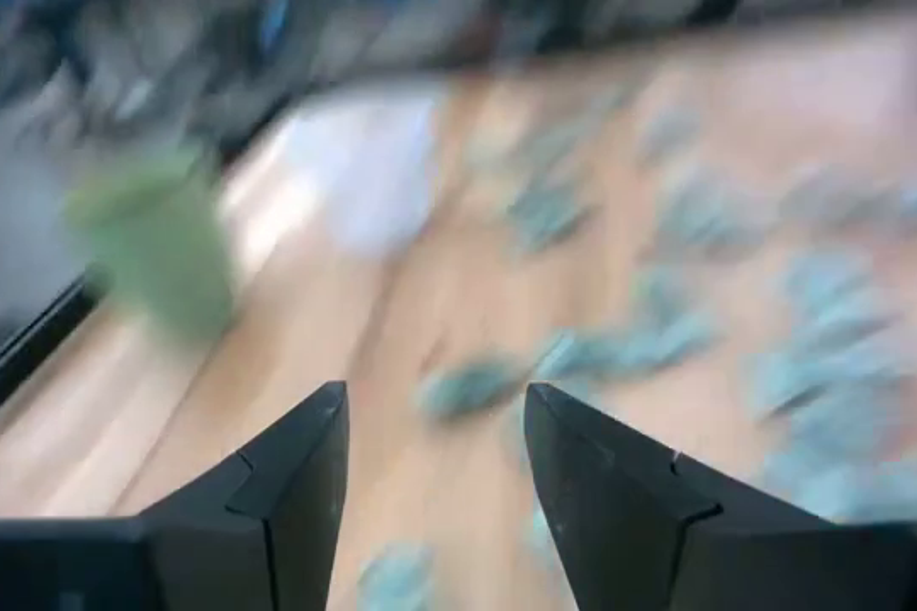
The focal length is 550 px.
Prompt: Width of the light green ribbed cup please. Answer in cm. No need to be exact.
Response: about 7 cm

